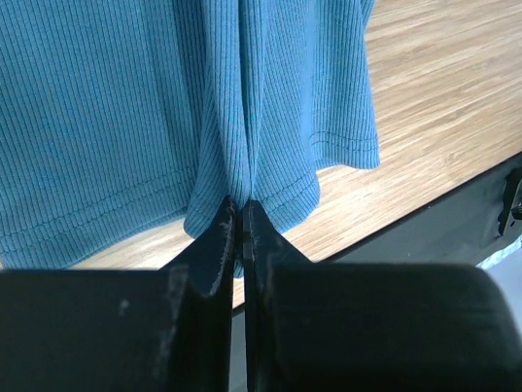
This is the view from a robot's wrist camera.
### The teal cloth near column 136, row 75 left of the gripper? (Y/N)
Y

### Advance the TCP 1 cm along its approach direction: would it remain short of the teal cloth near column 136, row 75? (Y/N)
Y

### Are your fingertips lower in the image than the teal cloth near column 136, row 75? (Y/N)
Y

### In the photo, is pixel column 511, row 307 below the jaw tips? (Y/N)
Y

